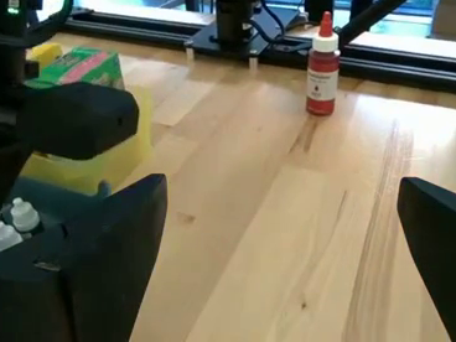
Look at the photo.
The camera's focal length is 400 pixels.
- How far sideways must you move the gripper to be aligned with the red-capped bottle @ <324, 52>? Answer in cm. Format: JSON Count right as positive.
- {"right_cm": 7.6}
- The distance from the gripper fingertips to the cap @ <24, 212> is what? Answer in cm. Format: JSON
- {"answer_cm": 26.9}
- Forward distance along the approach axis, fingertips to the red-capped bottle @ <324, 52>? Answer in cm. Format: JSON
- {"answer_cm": 34.6}
